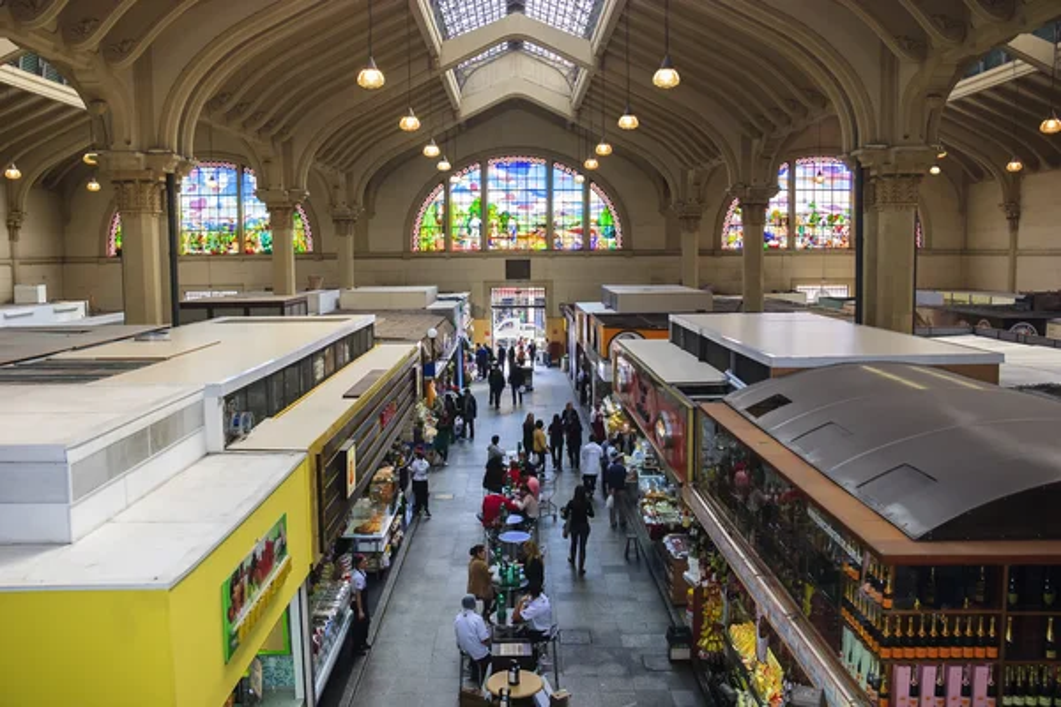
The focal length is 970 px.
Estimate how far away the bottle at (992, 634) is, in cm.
378.9
